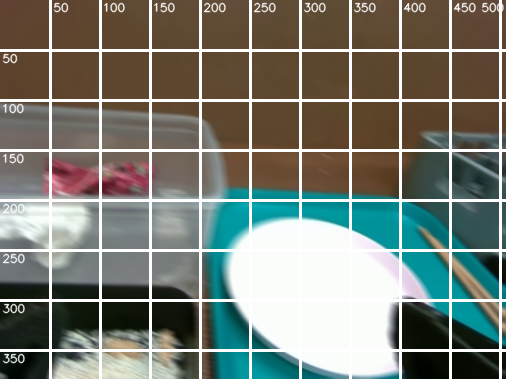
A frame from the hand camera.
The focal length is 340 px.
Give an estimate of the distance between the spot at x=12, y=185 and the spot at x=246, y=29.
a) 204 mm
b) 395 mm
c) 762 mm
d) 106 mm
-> b
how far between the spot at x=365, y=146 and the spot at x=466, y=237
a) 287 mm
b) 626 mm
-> a
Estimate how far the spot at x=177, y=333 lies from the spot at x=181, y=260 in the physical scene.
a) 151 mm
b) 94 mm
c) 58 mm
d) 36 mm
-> c
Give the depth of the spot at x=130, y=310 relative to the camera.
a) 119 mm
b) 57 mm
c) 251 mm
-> c
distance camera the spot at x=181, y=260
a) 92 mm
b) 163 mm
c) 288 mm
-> c
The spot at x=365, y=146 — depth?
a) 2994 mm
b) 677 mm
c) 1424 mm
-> b
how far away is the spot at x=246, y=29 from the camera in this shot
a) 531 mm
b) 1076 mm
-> a
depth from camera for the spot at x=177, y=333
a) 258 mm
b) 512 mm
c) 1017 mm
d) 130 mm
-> a
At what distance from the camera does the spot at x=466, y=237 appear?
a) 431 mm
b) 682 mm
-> a
